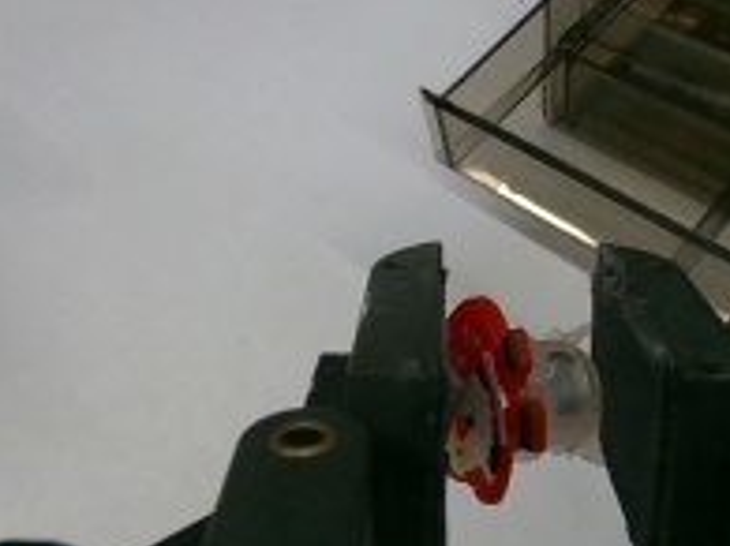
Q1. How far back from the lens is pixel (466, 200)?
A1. 27.2 cm

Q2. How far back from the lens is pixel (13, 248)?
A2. 29.9 cm

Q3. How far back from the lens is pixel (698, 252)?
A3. 17.8 cm

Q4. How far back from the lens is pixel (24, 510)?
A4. 23.8 cm

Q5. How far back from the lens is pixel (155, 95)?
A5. 33.4 cm

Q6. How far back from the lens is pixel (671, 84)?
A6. 23.2 cm

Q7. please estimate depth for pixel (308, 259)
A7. 27.0 cm

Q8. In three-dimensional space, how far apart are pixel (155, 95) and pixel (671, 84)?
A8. 20.2 cm

